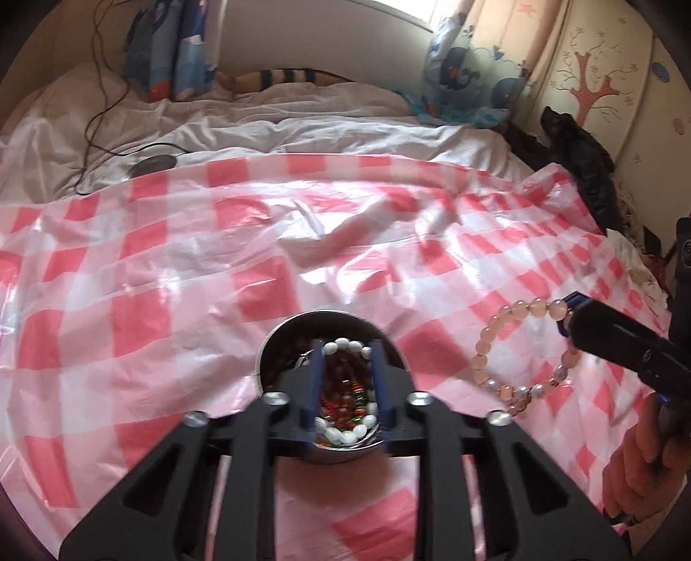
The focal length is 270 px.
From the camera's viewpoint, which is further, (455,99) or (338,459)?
(455,99)

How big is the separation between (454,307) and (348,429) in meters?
0.18

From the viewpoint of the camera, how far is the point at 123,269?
18.5 centimetres

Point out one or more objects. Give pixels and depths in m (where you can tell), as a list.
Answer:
- round metal bowl (276,341): 0.163 m
- small grey puck (150,164): 0.308 m
- white duvet (302,133): 0.478 m
- pink checked plastic sheet (216,259): 0.224 m
- white pearl bracelet (343,345)

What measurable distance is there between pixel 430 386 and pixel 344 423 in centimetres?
9.2

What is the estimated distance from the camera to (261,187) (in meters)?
0.31

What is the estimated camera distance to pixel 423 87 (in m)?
0.71

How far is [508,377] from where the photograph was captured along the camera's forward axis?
0.20 m

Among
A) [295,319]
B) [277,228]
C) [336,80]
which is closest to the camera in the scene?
[295,319]

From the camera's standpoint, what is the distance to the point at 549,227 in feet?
1.73

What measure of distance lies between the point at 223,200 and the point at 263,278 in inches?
5.17

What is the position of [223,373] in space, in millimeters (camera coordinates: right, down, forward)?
(-83, 64, 164)

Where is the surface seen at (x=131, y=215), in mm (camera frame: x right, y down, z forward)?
(-257, -80, 241)

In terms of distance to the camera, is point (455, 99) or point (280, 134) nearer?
point (280, 134)

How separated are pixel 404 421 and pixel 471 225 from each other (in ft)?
1.42

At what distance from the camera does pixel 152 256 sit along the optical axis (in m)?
0.20

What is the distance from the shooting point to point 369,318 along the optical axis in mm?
237

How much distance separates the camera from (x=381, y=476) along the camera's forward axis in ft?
0.47
